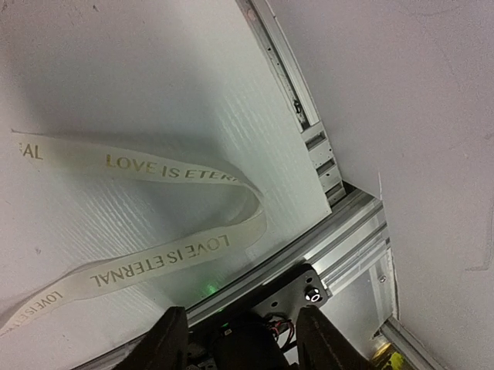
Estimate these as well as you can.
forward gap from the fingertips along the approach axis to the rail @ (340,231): 134mm
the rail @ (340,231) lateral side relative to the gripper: Right
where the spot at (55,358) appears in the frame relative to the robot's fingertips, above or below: Below
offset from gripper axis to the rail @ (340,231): Right 92mm and down 59mm
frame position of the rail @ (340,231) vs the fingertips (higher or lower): Higher
